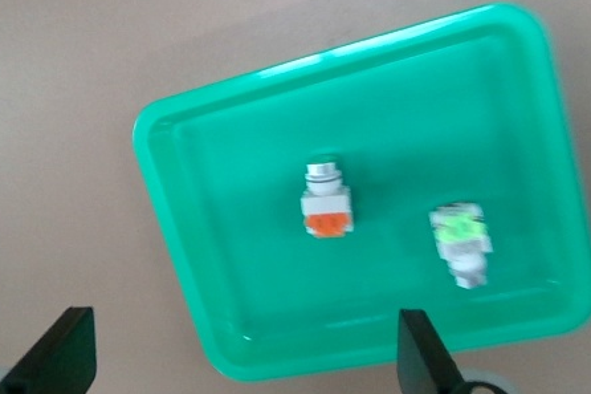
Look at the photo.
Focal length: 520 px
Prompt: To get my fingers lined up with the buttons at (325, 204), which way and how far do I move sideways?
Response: 4.5 cm right

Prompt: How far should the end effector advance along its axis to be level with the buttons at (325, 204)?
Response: 24.2 cm

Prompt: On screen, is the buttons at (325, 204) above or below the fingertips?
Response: above

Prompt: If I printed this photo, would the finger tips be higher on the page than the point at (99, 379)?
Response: yes

